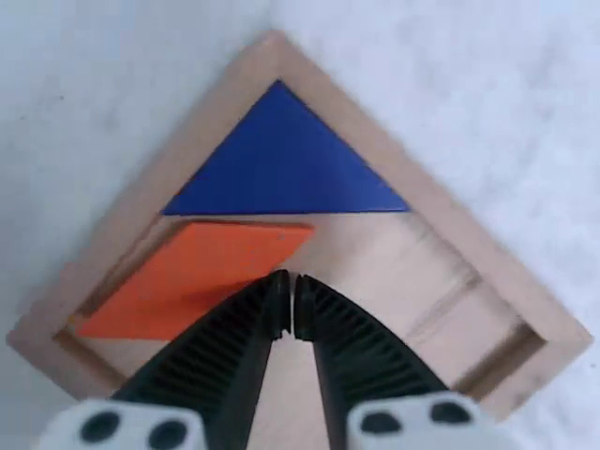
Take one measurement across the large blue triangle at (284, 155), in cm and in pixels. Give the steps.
Real span ~ 3.5 cm
Opposite edges: (283, 84), (285, 213)
Apparent span = sqrt((285 - 283)**2 + (213 - 84)**2) = 129 px
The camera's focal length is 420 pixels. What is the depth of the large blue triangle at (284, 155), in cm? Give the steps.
Depth = focal length * real span / apparent span = 420 * 3.5 / 129 = 11.4 cm
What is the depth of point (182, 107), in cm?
11.7
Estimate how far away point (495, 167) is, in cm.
12.2
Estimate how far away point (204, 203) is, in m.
0.12
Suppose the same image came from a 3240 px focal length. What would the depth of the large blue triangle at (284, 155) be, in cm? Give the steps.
Depth = focal length * real span / apparent span = 3240 * 3.5 / 129 = 87.9 cm
